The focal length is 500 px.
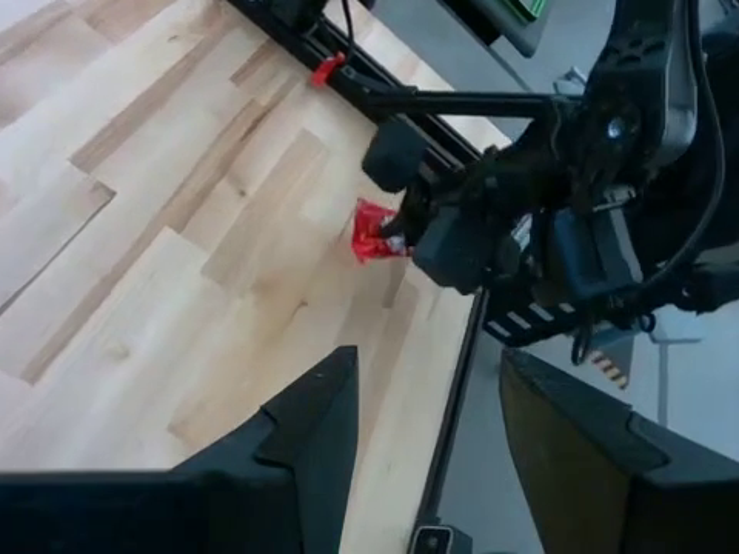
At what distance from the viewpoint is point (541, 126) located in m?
0.367

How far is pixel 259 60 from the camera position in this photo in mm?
552

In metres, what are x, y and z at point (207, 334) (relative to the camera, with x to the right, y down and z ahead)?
(-0.131, 0.047, 0.407)

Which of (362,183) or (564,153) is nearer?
(564,153)

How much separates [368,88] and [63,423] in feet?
1.503

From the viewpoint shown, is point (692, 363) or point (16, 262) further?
point (692, 363)

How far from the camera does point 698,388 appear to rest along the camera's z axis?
8.564 ft

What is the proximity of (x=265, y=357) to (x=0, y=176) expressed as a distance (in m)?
0.237

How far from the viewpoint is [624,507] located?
0.196 feet

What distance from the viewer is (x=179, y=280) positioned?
0.412 m

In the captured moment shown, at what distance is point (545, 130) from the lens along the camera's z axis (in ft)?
1.178

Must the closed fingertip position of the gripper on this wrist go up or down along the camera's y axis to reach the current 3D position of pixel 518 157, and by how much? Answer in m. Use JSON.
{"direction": "up", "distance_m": 0.110}

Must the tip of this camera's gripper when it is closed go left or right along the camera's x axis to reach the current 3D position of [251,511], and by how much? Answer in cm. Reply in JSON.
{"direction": "left", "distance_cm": 2.4}

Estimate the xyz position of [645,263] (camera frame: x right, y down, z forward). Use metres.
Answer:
(0.403, -0.019, 0.710)

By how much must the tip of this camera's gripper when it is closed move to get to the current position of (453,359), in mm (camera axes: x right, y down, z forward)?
(78, 70, 434)

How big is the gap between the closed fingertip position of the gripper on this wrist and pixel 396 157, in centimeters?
31.0

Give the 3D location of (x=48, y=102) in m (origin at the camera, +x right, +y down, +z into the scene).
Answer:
(-0.259, -0.141, 0.409)

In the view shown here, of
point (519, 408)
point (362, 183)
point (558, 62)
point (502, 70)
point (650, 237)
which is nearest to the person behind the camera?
point (519, 408)

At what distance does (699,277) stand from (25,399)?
2.460 ft

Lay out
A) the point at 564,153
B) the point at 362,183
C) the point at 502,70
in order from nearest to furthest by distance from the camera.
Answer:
the point at 564,153 < the point at 362,183 < the point at 502,70

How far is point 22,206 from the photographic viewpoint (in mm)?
369

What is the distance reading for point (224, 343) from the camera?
41.3 cm

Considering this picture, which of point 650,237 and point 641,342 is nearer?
point 650,237

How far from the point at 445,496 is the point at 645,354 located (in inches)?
93.95

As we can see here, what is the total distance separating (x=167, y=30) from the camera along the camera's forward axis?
1.636ft

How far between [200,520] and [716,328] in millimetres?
3712

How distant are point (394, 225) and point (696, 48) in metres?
0.264
